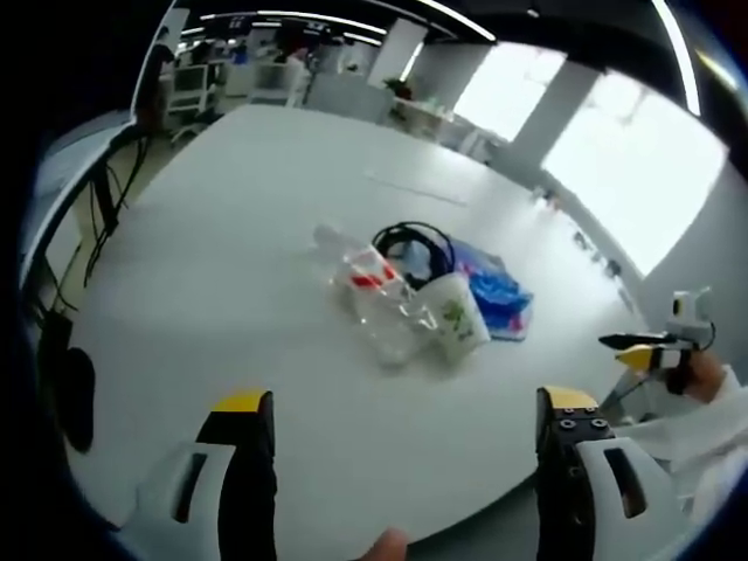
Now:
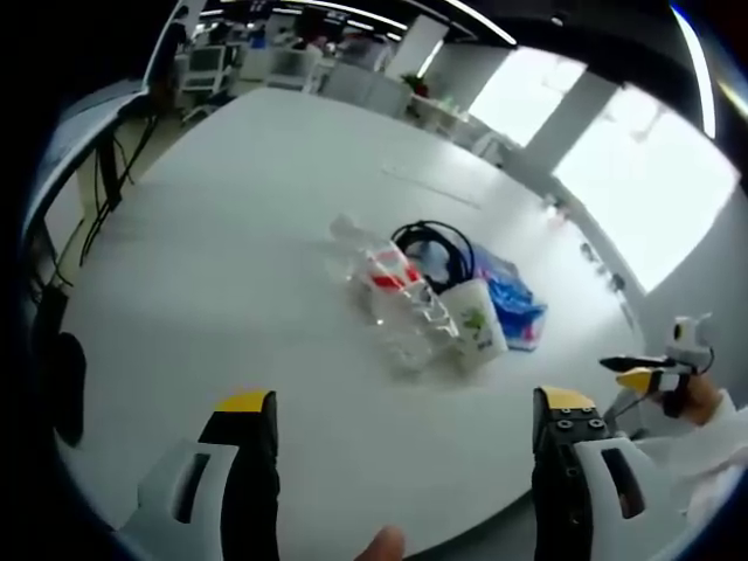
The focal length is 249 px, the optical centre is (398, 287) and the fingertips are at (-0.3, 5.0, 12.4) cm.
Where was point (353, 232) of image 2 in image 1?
[334, 237]
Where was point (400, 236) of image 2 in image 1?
[381, 238]
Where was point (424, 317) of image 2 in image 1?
[401, 312]
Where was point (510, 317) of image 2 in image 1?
[495, 308]
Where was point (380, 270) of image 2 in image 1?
[356, 271]
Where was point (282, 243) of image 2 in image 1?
[269, 253]
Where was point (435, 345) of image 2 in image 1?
[419, 339]
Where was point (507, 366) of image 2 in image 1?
[495, 356]
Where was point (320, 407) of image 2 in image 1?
[311, 404]
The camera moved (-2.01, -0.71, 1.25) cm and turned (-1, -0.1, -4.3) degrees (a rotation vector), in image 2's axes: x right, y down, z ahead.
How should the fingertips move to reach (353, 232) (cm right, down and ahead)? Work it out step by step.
Same point in image 1: (334, 237)
Lens distortion: small
With the camera's turn undone = (334, 237) rotated by (1, 0.1, 4.3) degrees = (338, 228)
Shift in x = 338 − 353 = -15 px
Pixels from centre = 338 − 398 = -60 px
Depth = (focal length × move right − pixels from centre × move ahead) / shift = (249 × (-2.01) − (-60) × 1.25) / (-15) = (-500.49 − (-75)) / (-15) = -425.49 / (-15) = 28.4 cm
Right of the camera ≈ -5.3 cm
Down from the camera ≈ -6.5 cm
Offset = (right, down, depth) − fingertips = (-5.3, -6.5, 28.4) − (-0.3, 5.0, 12.4) = (-5.0, -11.5, 16.0) cm
Would the fingertips close on that exact spot? no
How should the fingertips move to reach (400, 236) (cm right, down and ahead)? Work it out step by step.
Same point in image 1: (381, 238)
Lens distortion: small
With the camera's turn undone = (381, 238) rotated by (1, 0.1, 4.3) degrees = (385, 232)
Shift in x = 385 − 400 = -15 px
Pixels from centre = 385 − 398 = -13 px
Depth = (focal length × move right − pixels from centre × move ahead) / shift = (249 × (-2.01) − (-13) × 1.25) / (-15) = (-500.49 − (-16.25)) / (-15) = -484.24 / (-15) = 32.3 cm
Right of the camera = (x − centre x) × depth / focal length = (400 − 398) × 32.3 / 249 = 0.3 cm
Down from the camera = (y − centre y) × depth / focal length = (236 − 287) × 32.3 / 249 = -6.6 cm
Offset = (right, down, depth) − fingertips = (0.3, -6.6, 32.3) − (-0.3, 5.0, 12.4) = (0.6, -11.6, 19.9) cm
Would the fingertips close on that exact spot? no
